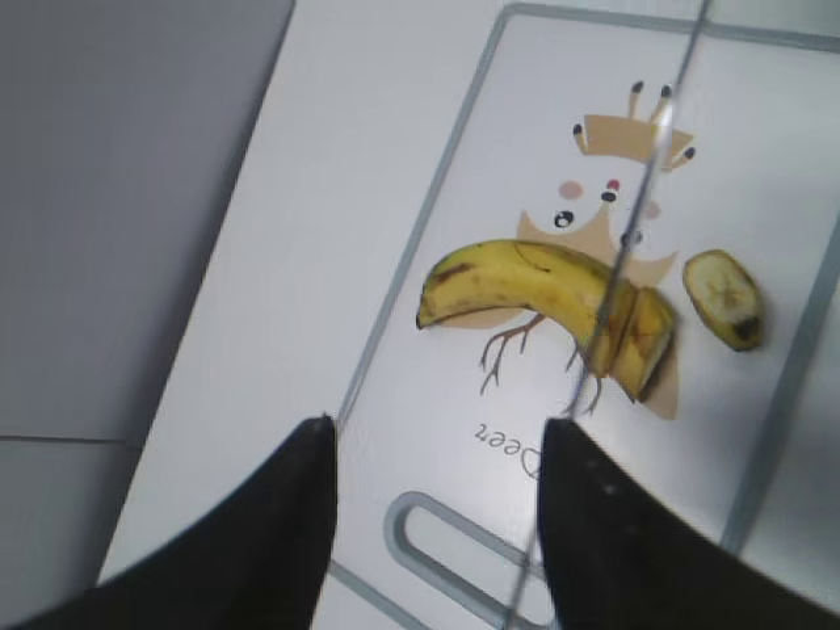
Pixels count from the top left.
Q: Looking at a transparency of this image from the side where it reads correctly, is the blade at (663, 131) to the right or left?
A: Right.
Q: If a printer prints this photo starting from its top edge, which of the banana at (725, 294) or the blade gets printed first?
A: The blade.
Q: A scan reads the image's pixels row by row starting from the top. Which does it reach first, the blade or the banana?
A: The blade.
Q: Which side edge of the image is the blade close to, left or right?
A: Right.
